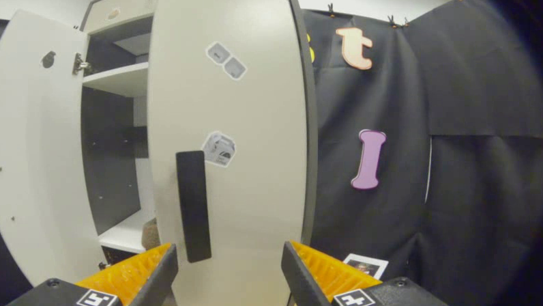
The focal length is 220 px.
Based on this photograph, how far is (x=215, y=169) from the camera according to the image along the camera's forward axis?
0.927 ft

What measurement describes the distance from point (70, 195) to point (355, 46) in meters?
1.287

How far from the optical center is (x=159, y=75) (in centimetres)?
23.8

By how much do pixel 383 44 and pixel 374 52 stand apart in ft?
0.366

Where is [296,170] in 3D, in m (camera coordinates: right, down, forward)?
(0.040, 0.031, 0.342)

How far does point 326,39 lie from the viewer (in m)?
0.931

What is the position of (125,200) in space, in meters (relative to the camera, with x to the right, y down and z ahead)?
(-0.436, 0.165, 0.536)

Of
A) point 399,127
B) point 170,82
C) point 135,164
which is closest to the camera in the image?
point 170,82

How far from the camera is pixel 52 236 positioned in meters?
0.215

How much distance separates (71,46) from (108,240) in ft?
1.775

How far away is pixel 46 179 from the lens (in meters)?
0.227

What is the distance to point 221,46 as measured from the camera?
0.279 m

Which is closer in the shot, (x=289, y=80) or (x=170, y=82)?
(x=170, y=82)

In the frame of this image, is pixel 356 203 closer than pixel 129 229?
No

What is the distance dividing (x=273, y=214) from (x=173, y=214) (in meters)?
0.153

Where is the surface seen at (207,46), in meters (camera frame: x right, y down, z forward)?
(-0.083, -0.177, 0.269)

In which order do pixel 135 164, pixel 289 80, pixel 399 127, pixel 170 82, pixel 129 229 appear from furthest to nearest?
pixel 399 127
pixel 135 164
pixel 129 229
pixel 289 80
pixel 170 82

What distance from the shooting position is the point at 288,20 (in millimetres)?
327

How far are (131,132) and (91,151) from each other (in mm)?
219

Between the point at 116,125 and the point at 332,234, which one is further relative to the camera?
the point at 332,234

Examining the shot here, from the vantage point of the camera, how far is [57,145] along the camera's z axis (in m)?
0.264

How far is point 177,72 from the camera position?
250 mm

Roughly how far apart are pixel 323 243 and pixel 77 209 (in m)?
0.958
